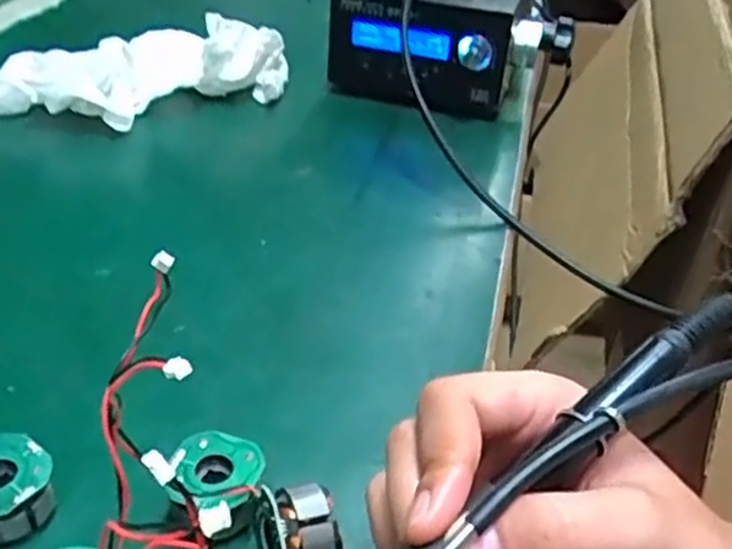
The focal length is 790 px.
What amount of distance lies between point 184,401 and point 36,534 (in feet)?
0.24

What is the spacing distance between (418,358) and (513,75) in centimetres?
28.3

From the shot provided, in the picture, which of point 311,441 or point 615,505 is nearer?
point 615,505

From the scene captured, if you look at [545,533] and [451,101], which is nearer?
[545,533]

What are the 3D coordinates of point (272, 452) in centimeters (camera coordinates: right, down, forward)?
(-3.5, 6.6, 29.2)

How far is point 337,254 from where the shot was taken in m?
0.39

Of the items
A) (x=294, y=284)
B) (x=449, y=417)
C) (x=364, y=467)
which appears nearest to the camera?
(x=449, y=417)

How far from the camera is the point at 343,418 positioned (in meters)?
0.31

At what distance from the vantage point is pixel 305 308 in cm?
35.8

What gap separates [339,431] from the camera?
30.3 centimetres

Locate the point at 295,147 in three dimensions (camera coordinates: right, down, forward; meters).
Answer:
(-0.043, -0.078, 0.484)

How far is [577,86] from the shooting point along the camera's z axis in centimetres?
90.0

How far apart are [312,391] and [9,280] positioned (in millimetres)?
156

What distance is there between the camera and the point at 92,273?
1.204 feet

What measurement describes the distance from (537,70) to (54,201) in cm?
32.8

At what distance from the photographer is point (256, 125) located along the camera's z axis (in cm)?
51.2

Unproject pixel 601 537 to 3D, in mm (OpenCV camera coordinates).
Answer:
(55, 61, 185)

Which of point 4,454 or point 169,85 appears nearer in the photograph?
point 4,454

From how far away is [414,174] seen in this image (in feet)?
1.53

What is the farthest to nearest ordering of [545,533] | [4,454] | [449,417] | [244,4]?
[244,4] → [4,454] → [449,417] → [545,533]

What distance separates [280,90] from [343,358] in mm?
260

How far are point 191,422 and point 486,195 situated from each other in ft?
0.68

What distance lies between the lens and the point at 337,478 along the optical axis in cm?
28.2
